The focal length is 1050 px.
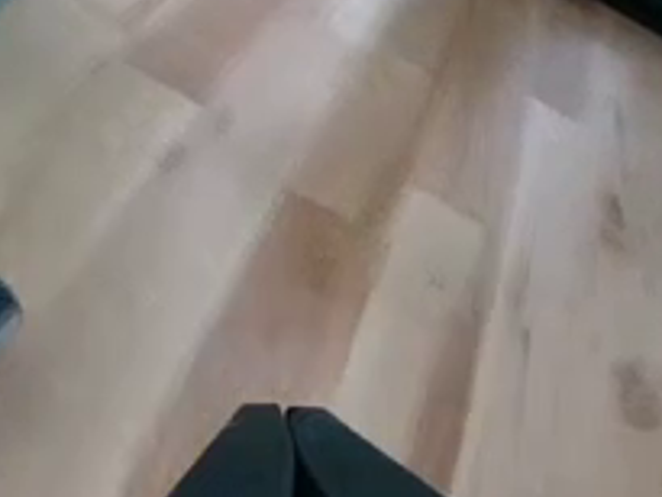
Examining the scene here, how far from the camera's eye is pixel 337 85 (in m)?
0.483

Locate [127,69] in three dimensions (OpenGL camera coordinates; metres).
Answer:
(-0.082, 0.071, -0.412)

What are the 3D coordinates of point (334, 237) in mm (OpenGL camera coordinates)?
(0, 4, -392)

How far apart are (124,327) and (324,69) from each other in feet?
0.714

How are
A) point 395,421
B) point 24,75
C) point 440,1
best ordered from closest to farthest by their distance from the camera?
point 395,421 → point 24,75 → point 440,1

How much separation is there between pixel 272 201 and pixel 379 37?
182 millimetres

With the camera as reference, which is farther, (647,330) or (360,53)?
(360,53)

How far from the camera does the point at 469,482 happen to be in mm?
331

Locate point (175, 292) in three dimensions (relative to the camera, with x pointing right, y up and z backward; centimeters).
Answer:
(-5.0, -1.4, -33.0)

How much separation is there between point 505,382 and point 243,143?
134mm

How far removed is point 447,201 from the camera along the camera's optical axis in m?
0.452

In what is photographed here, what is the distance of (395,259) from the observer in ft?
1.315

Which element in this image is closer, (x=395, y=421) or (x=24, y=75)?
(x=395, y=421)

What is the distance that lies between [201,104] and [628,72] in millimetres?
344

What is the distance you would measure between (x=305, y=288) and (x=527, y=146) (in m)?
0.204

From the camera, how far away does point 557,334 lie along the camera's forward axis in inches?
16.41

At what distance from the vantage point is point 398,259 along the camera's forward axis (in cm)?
40.2

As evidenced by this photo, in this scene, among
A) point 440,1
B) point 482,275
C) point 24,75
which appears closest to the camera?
point 24,75

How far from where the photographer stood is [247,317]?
1.106ft

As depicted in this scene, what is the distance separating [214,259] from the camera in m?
0.351

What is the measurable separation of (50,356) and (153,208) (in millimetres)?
84

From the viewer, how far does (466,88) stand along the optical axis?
544 mm

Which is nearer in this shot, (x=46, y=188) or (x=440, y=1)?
(x=46, y=188)
